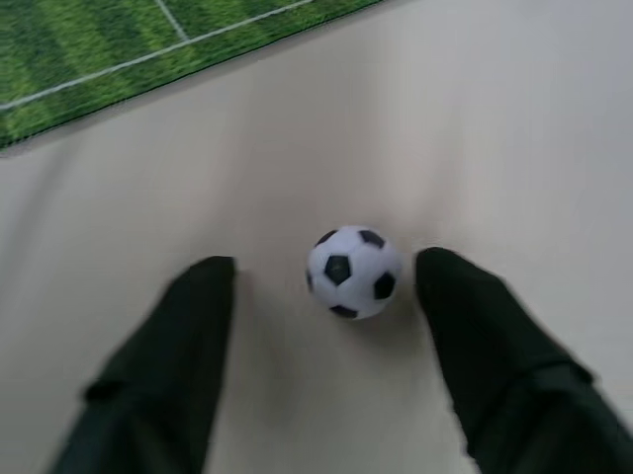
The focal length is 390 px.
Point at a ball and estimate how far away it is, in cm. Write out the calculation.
Position in the image: (353, 272)
Edge pixels: (317, 243), (390, 300)
Size in pixels = √((390 - 317)² + (300 - 243)²) = 93 px
Actual size ≈ 2.3 cm
Distance from the camera = focal length × actual size / size in pixels = 390 × 2.3 / 93 = 9.6 cm
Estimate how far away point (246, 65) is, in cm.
14.1
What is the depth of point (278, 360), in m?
0.10
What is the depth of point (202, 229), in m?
0.12
